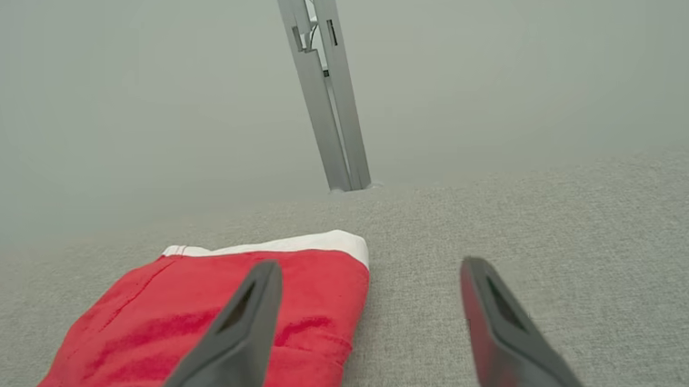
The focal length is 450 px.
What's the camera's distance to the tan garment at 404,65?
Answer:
I can't tell, because I don't see any tan garment.
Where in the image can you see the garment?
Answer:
127,348
